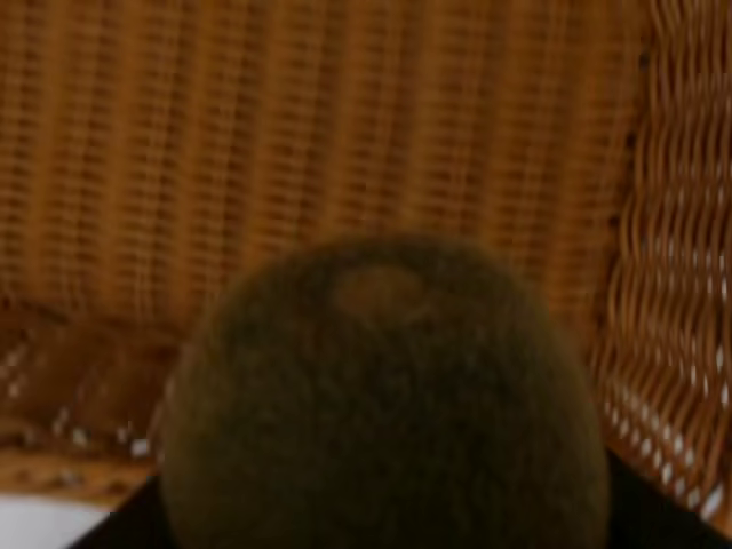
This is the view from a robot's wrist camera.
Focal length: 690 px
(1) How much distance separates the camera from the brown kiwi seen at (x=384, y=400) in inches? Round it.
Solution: 3 inches from the camera.
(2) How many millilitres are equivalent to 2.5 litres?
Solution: 2,500 millilitres
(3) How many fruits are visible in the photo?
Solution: There is one fruit visible.
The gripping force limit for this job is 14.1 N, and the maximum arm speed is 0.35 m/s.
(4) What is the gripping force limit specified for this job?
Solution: 14.1 N
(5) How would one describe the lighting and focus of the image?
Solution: Dim and rather blurry.
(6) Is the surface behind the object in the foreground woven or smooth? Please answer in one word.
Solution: Woven
